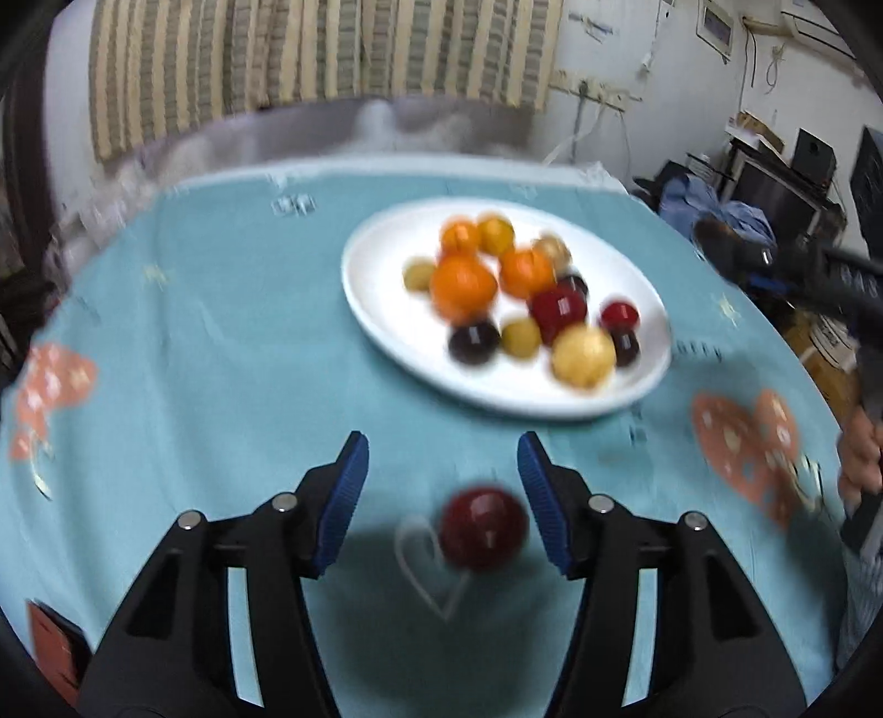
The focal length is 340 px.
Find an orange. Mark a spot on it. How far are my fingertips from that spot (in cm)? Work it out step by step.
Where the fingertips would meet: pixel (440, 439), depth ≈ 13.1 cm
Orange: pixel (461, 285), depth ≈ 20.7 cm
Forward = object depth - fingertip depth = 20.7 - 13.1 = 7.6 cm
Right of the fingertips ≈ 1.3 cm
Down from the fingertips ≈ -7.5 cm
Total distance = √(forward² + right² + down²) = √(7.6² + 1.3² + (-7.5)²) = 10.8 cm
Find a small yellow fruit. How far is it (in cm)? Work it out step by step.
Location: (418, 273)
Edge pixels: (412, 291), (422, 259)
Size in pixels = √((422 - 412)² + (291 - 259)²) = 34 px
Physical size ≈ 2.5 cm
Distance from the camera = focal length · physical size / size in pixels = 340 · 2.5 / 34 = 25.0 cm
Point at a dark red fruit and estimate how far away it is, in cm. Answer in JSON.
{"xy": [483, 532], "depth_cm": 11.6}
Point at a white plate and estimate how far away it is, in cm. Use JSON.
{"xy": [400, 320], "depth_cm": 23.0}
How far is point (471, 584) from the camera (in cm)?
12.7
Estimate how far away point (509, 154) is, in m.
0.987
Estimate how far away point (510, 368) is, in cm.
21.2
